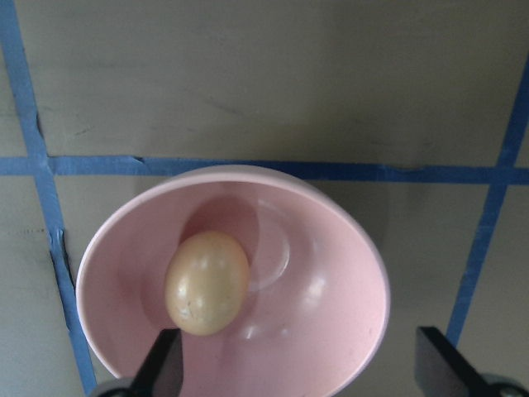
As far as I can tell, the egg is 18 cm from the camera.
Measured across, the egg comes to 4 cm.
